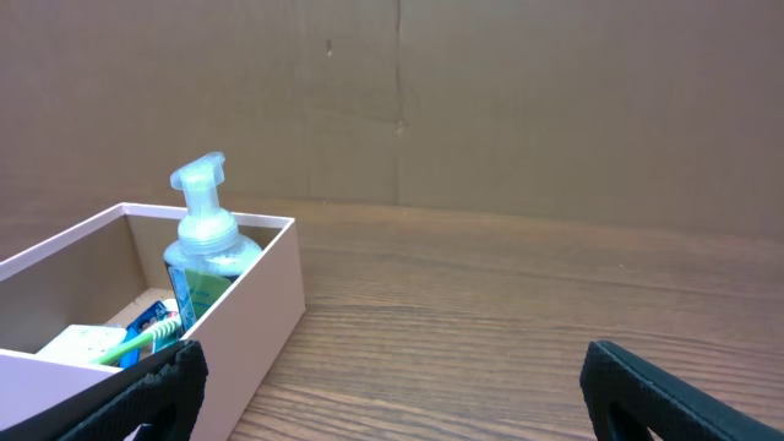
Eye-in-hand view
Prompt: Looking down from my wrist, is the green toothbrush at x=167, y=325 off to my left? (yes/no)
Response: yes

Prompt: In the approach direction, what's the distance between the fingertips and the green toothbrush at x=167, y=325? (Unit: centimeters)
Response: 18.5 cm

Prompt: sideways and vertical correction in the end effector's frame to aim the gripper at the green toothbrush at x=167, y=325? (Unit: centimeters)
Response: left by 18.3 cm, down by 14.2 cm

